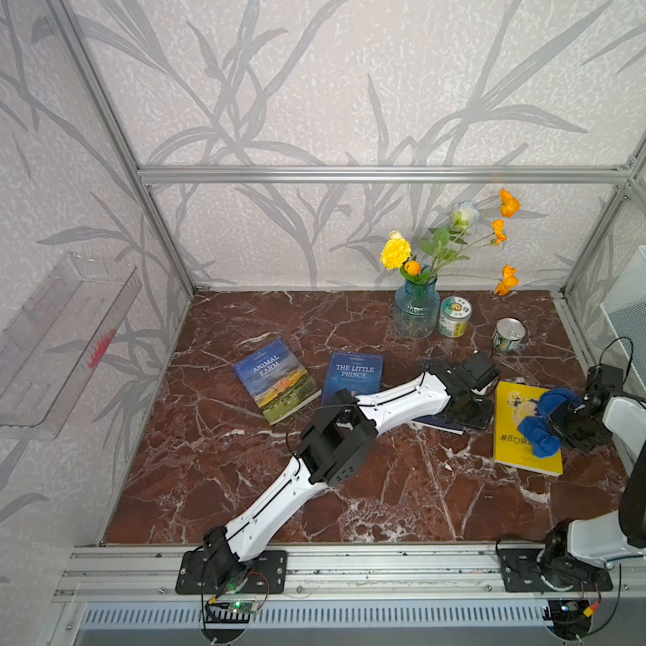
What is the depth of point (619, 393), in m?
0.670
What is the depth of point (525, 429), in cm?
91.9
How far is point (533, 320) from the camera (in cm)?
115.9
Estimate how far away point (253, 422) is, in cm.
97.4
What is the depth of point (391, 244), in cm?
91.3
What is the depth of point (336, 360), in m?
1.061
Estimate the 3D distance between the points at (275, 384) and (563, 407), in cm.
66.8
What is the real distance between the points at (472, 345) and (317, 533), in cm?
61.8
